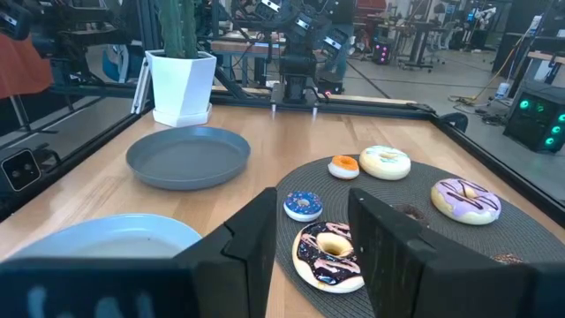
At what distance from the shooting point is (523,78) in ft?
10.914

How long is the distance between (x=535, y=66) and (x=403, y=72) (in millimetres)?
1409

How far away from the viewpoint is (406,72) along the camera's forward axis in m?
3.972

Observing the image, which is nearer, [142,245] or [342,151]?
[142,245]

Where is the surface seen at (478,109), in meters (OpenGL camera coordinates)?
(2.491, 0.643, -3.625)

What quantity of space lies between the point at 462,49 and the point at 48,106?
4965mm

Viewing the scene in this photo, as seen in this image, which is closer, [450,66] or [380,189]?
[380,189]

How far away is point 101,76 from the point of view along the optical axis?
876 mm

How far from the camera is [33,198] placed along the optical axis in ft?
1.199

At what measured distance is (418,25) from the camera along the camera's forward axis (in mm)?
3903

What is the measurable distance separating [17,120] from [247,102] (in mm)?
2530

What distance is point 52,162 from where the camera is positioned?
42.0 centimetres

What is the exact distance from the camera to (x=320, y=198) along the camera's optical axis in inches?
16.30

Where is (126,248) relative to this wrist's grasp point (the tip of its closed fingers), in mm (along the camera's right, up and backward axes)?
(-177, -75, -191)

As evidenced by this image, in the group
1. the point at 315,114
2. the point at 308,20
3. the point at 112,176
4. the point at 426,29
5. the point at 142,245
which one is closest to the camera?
the point at 142,245

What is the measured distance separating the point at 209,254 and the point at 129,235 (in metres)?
0.304

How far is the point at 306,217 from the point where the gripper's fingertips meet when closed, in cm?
25.0

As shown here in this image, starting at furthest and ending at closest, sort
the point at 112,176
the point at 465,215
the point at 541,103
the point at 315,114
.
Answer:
the point at 541,103 → the point at 315,114 → the point at 112,176 → the point at 465,215

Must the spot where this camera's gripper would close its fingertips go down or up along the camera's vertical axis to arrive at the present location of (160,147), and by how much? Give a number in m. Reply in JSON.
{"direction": "up", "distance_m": 0.042}

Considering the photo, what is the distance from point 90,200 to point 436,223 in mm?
458

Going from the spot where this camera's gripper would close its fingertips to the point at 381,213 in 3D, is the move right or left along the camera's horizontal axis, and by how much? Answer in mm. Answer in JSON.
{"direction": "right", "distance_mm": 18}

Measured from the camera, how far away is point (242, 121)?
0.671m

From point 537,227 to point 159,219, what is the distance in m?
0.493

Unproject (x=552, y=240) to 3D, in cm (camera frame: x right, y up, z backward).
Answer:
(34.6, -10.4, -36.4)

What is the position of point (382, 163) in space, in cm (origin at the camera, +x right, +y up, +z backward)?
(16.0, -0.6, -46.2)

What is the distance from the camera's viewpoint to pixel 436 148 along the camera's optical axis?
0.619 metres

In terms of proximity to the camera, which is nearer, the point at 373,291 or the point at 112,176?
the point at 373,291
